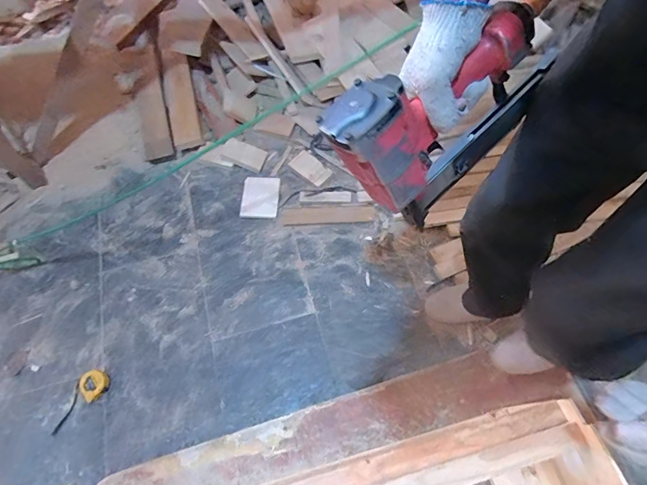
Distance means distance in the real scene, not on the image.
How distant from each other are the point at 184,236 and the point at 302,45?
31.74 inches

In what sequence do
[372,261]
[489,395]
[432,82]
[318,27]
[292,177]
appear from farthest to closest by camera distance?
[318,27] > [292,177] > [372,261] > [489,395] > [432,82]

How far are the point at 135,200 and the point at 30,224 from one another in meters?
0.345

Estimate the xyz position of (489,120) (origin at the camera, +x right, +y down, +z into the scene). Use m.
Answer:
(0.224, -0.165, 0.526)

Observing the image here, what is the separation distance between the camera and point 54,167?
123.9 cm

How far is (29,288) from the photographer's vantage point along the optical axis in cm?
110.3

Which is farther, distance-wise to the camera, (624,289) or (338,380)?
(338,380)

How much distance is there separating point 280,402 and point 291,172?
2.341 feet

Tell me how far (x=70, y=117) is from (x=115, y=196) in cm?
27.8

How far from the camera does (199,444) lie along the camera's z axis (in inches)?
35.98

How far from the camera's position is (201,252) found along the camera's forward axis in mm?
1160

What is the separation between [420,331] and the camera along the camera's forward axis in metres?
1.047

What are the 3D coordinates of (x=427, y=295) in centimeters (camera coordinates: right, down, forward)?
(29.1, 15.0, 108.6)

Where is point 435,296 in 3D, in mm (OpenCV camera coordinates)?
(313, 151, 1081)

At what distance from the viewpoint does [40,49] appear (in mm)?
1378

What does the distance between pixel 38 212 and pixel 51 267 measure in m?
0.225

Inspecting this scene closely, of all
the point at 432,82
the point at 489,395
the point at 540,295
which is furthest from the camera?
the point at 489,395

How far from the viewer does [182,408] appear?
37.75 inches

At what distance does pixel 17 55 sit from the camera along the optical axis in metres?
1.288

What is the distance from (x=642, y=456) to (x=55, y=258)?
4.578 ft

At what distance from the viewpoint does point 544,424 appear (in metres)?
0.674

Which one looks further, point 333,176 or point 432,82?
point 333,176

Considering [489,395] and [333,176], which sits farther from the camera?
[333,176]
